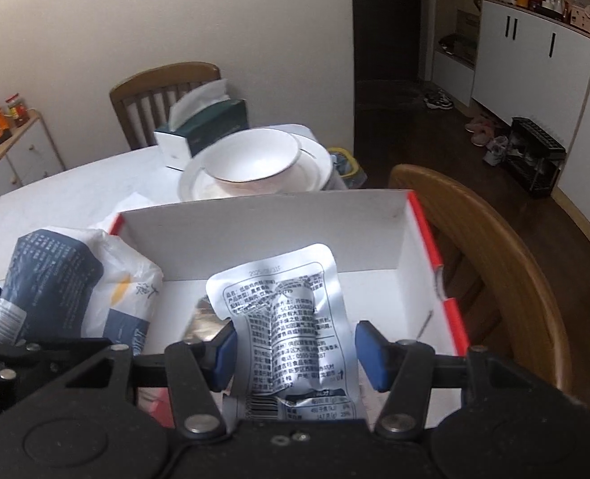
1. What's the range from the camera to the silver foil pouch at 288,324? Use cm. Use a full sentence.
The camera sees the silver foil pouch at 288,324 at a depth of 14.2 centimetres.
2. Please tell me whether pixel 462,67 or the box at 263,230 is farther from the camera. Use a full sentence.
Of the two, pixel 462,67 and the box at 263,230, the farther is pixel 462,67.
3. Is pixel 357,42 at a shallower depth than pixel 317,126? Answer yes or no.
no
4. How far does the camera sit from pixel 144,232? Use cm. Use a full sentence.
In this image, the depth of pixel 144,232 is roughly 31.2 centimetres.
5. depth check: pixel 157,180 vs pixel 253,340, which is farther
Use a full sentence.
Of pixel 157,180 and pixel 253,340, the one sitting further away is pixel 157,180.
6. Length of the straight line joining the silver foil pouch at 288,324 and pixel 438,258? Use cm. Use a full sentence.
The distance of the silver foil pouch at 288,324 from pixel 438,258 is about 13.5 centimetres.
7. What's the camera's distance to pixel 438,258? Use cm. Use a full sentence.
Pixel 438,258 sits 22.3 centimetres from the camera.
8. What's the straight distance from pixel 462,67 over to the box at 263,230? Use cm. Use a full sentence.
The vector from pixel 462,67 to the box at 263,230 has a length of 257.8 centimetres.
